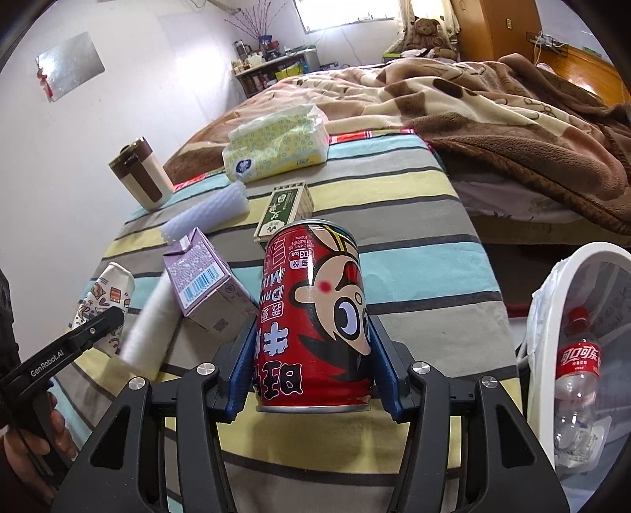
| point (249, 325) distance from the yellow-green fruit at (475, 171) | No yellow-green fruit in view |
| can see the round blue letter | No |
| depth to the red milk drink can | 8.6 cm |
